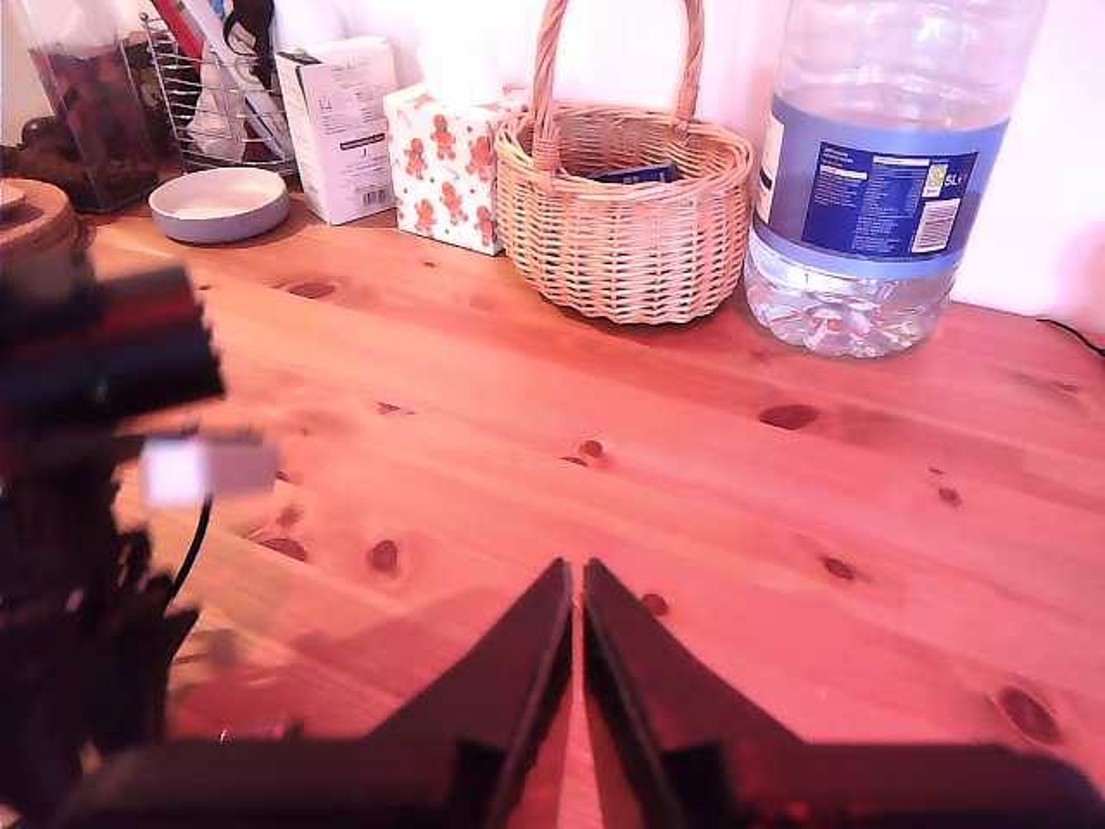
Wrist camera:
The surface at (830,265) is 8 centimetres above the table.
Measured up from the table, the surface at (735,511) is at 0 centimetres.
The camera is 33 centimetres above the table.
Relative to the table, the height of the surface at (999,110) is 18 centimetres.
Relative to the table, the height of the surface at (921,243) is 10 centimetres.
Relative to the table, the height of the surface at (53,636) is 10 centimetres.
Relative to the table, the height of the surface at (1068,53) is 20 centimetres.
